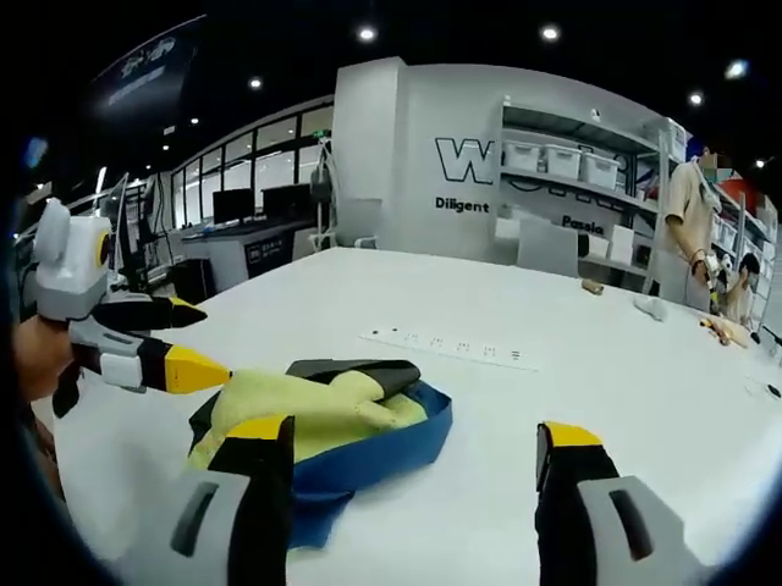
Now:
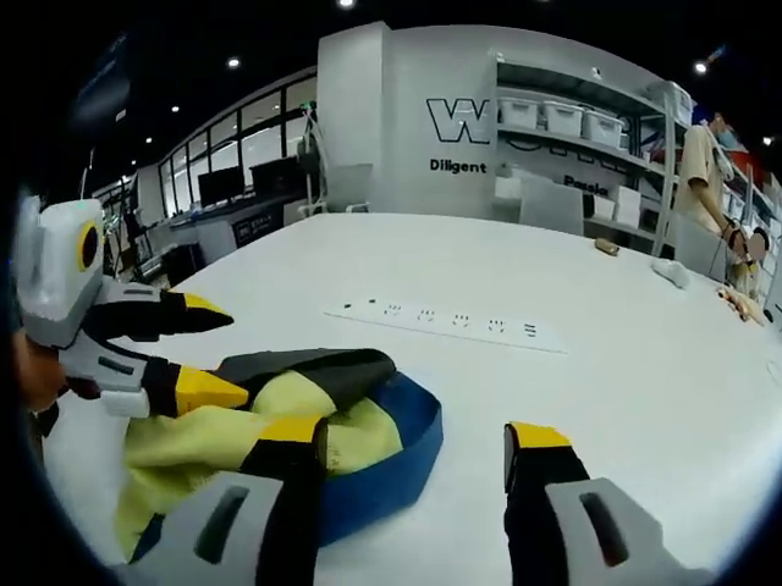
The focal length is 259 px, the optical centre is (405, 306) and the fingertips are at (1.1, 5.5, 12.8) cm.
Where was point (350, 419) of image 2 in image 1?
[386, 405]
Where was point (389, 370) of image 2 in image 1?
[416, 376]
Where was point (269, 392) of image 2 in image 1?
[338, 381]
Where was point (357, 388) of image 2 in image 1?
[398, 384]
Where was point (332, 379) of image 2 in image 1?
[384, 376]
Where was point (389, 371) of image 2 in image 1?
[416, 377]
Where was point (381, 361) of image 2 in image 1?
[412, 369]
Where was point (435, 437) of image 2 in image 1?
[447, 420]
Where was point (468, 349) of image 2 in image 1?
[467, 367]
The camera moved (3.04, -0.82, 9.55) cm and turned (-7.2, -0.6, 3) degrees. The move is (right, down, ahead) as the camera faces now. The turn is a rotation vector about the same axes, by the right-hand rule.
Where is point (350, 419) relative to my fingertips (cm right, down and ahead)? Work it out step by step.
Match in image 1: (386, 405)
Lens distortion: small
With the camera's turn undone = (386, 405) rotated by (7.2, 0.6, -3) degrees = (394, 370)
Shift in y = 370 − 419 = -49 px
Pixels from centre = 370 − 306 = 64 px
Depth = (focal length × move down − pixels from centre × move ahead) ÷ shift = (259 × (-0.82) − 64 × 9.55) ÷ (-49) = (-212.38 − 611.2) ÷ (-49) = -823.58 ÷ (-49) = 16.8 cm
Right of the camera ≈ -3.9 cm
Down from the camera ≈ 8.0 cm
From the fingertips = (right, down, depth) − fingertips = (-3.9, 8.0, 16.8) − (1.1, 5.5, 12.8) = (-5.0, 2.5, 4.0) cm
Between the fingers? no
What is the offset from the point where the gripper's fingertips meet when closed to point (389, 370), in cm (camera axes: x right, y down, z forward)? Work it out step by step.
Match in image 1: (416, 376)
Lens distortion: small
With the camera's turn undone = (416, 376) rotated by (7.2, 0.6, -3) degrees = (421, 341)
Shift in x = 421 − 389 = 32 px
Pixels from centre = 421 − 405 = 16 px
Depth = (focal length × move right − pixels from centre × move ahead) ÷ shift = (259 × 3.04 − 16 × 9.55) ÷ 32 = (787.36 − 152.8) ÷ 32 = 634.56 ÷ 32 = 19.8 cm
Right of the camera = (x − centre x) × depth ÷ focal length = (389 − 405) × 19.8 ÷ 259 = -1.2 cm
Down from the camera = (y − centre y) × depth ÷ focal length = (370 − 306) × 19.8 ÷ 259 = 4.9 cm
From the fingertips = (right, down, depth) − fingertips = (-1.2, 4.9, 19.8) − (1.1, 5.5, 12.8) = (-2.3, -0.6, 7.0) cm
Between the fingers? no
